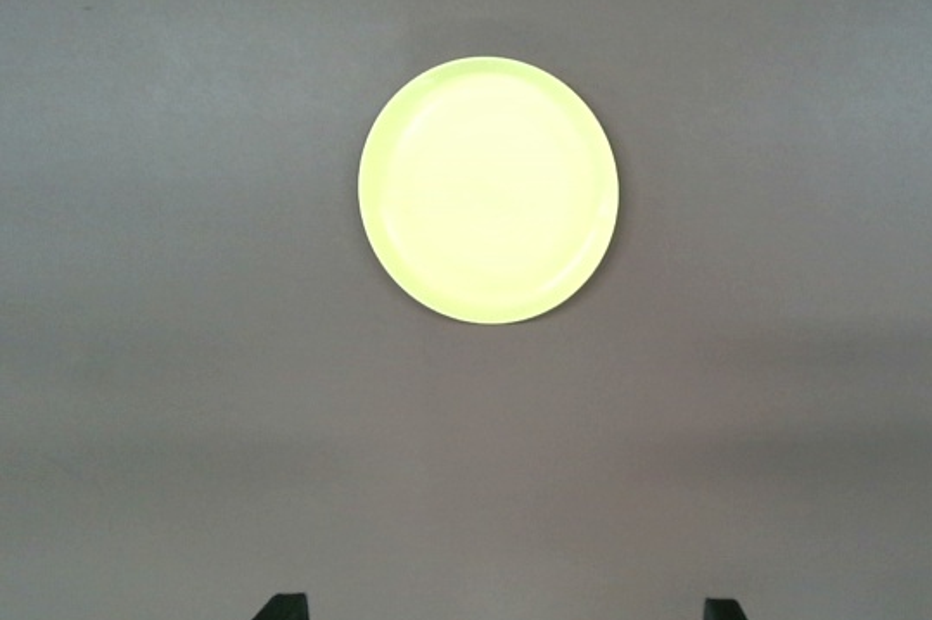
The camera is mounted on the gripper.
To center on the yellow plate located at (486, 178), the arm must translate left.
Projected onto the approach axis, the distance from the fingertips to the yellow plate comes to 34 cm.
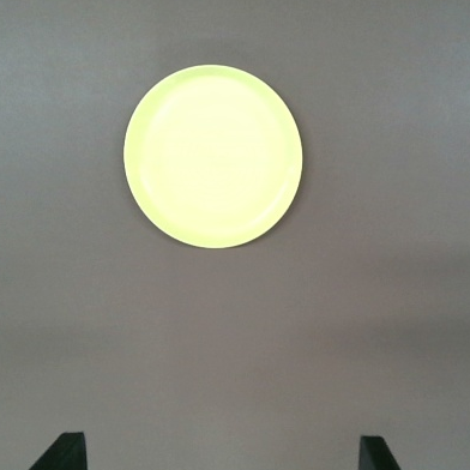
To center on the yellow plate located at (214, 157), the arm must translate left.
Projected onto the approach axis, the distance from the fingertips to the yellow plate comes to 35 cm.
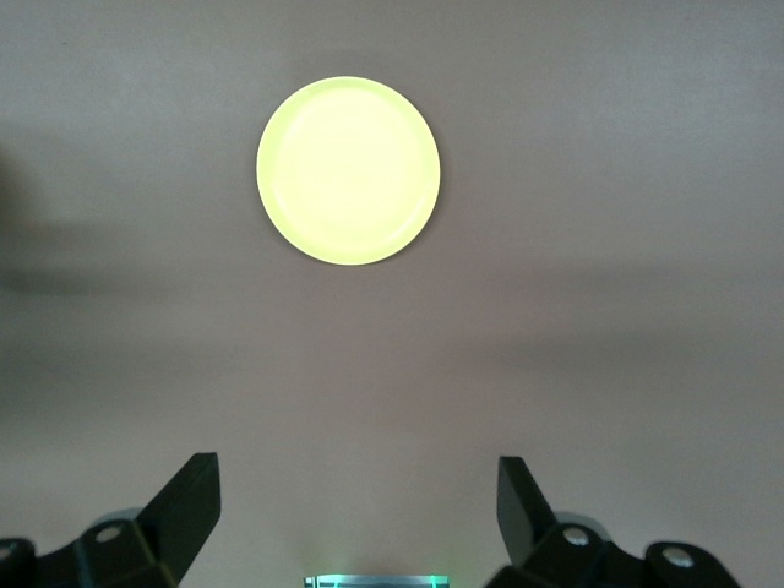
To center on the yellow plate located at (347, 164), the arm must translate left.
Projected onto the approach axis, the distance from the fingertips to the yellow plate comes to 35 cm.
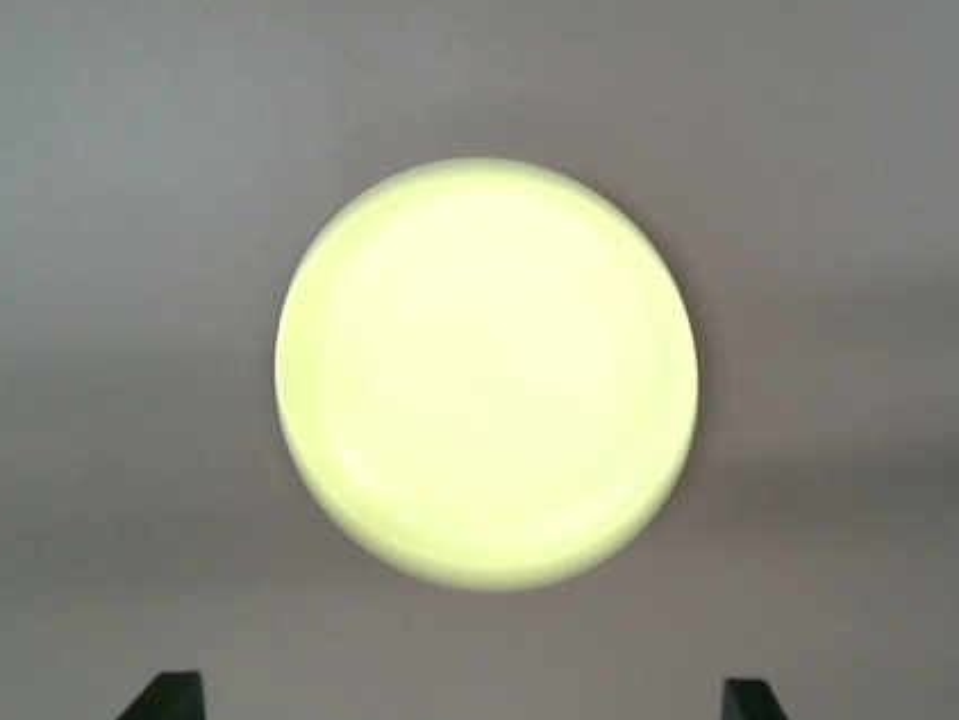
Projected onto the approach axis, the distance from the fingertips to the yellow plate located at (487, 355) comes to 24 cm.
